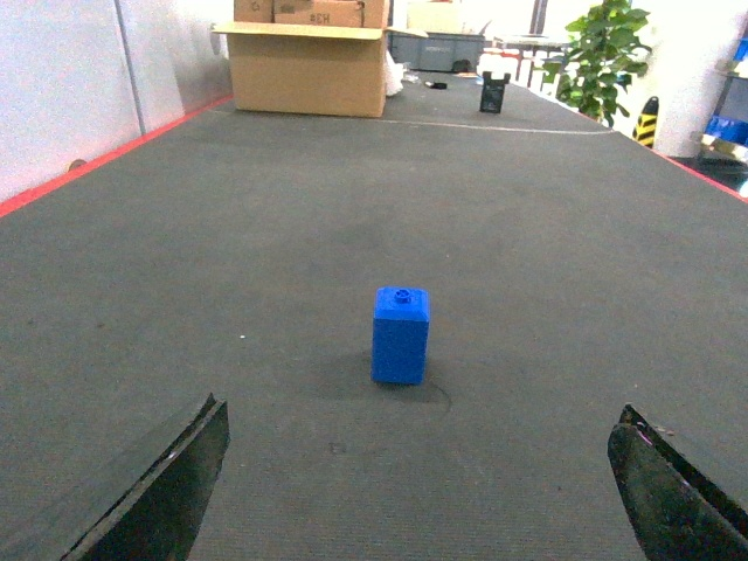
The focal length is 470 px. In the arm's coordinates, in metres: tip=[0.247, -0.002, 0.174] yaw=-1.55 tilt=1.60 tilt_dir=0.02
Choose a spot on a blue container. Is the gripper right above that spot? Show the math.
Blue container: pixel (401, 309)
Going straight down, the gripper lands: below the picture
Offset right in the picture ≈ 0.008 m
Offset up in the picture ≈ 0.253 m
Picture right, in the arm's axes = (cos(yaw), sin(yaw)) = (cos(-1.55), sin(-1.55)) = (0.021, -1.000)
Picture up, in the arm's axes = (-sin(yaw), cos(yaw)) = (1.000, 0.021)
Move = offset right × picture right + offset up × picture up = 0.008 × (0.021, -1.000) + 0.253 × (1.000, 0.021) = (0.253, -0.003) m
Goal = tip + move = (0.247, -0.002) + (0.253, -0.003) = (0.500, -0.005) m
Distance to move = √(0.253² + (-0.003)²) = 0.253 m
Lined up (within 0.02 m)? 0.253 ≥ 0.02, so no
